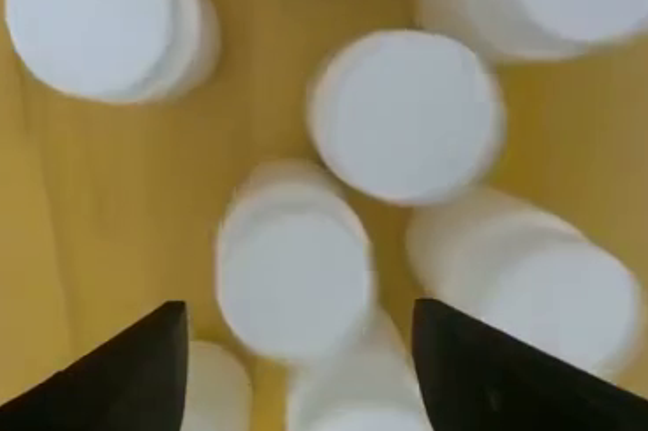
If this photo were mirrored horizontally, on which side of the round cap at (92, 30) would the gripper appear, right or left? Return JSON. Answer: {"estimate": "left"}
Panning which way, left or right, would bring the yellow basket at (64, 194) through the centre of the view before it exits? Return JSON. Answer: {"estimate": "left"}
